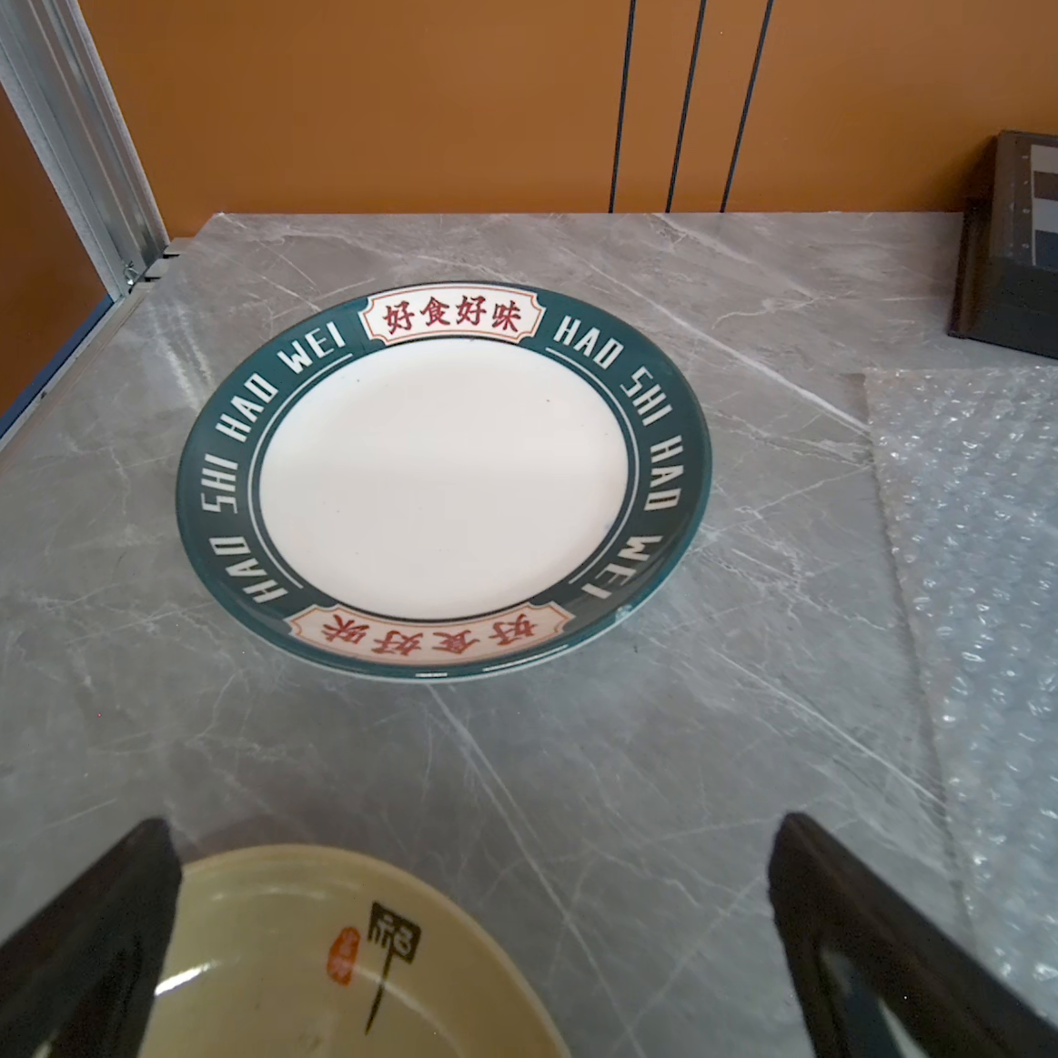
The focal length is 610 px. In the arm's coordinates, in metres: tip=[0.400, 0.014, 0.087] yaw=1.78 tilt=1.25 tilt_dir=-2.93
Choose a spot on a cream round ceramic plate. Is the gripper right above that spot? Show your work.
Cream round ceramic plate: pixel (304, 949)
Spot straight below the gripper: (486, 936)
Error right in the image ≈ -0.043 m
Error up in the image ≈ 0.000 m
Image right, in the arm's axes = (cos(yaw), sin(yaw)) = (cos(1.78), sin(1.78)) = (-0.208, 0.978)
Image up, in the arm's axes = (-sin(yaw), cos(yaw)) = (-0.978, -0.208)
Move = error right × image right + error up × image up = -0.043 × (-0.208, 0.978) + 0.000 × (-0.978, -0.208) = (0.009, -0.042) m
Goal = tip + move = (0.400, 0.014) + (0.009, -0.042) = (0.409, -0.028) m
Length of the move = √(0.009² + (-0.042)²) = 0.043 m
Lined up (within 0.02 m)? 0.043 ≥ 0.02, so no
